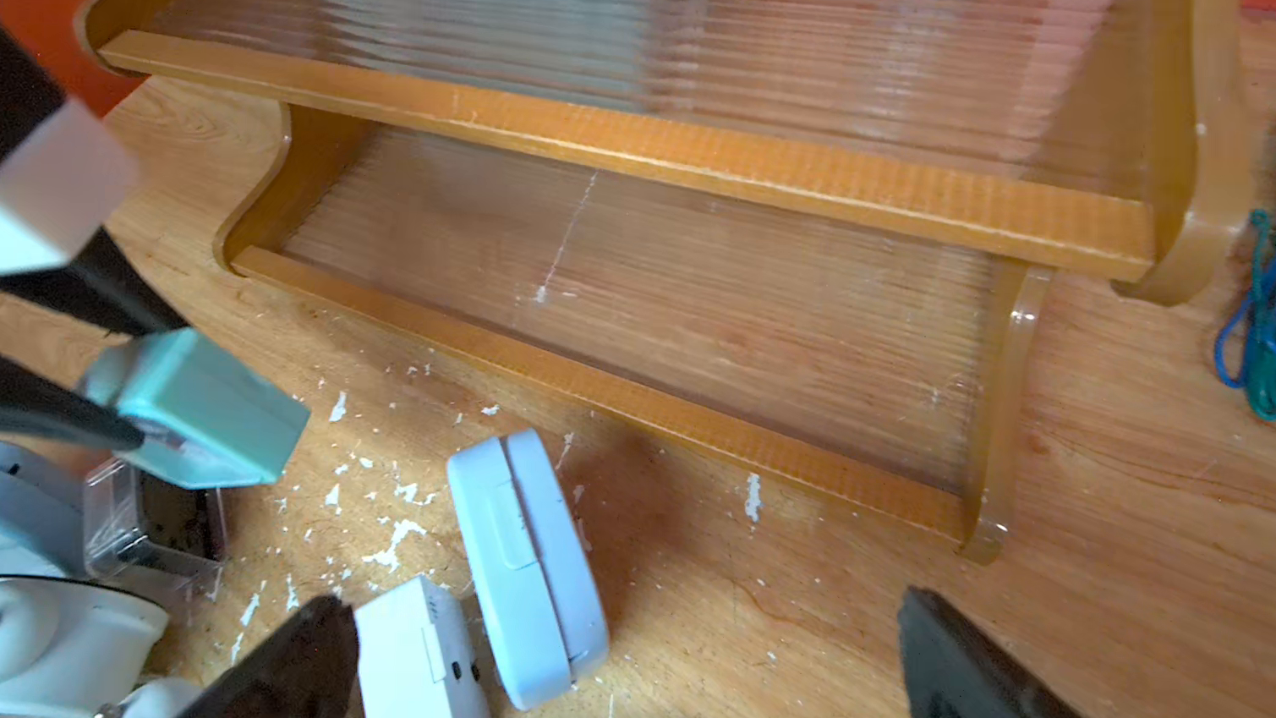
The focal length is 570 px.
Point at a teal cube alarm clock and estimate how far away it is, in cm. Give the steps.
Location: (219, 424)
Edges: (149, 471), (231, 355)
Apparent size = √((231 - 149)² + (471 - 355)²) = 142 px
Real size ≈ 5.4 cm
Depth = focal length · real size / apparent size = 570 · 5.4 / 142 = 21.7 cm
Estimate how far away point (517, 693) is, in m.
0.196
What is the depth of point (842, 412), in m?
0.299
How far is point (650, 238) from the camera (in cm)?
38.0
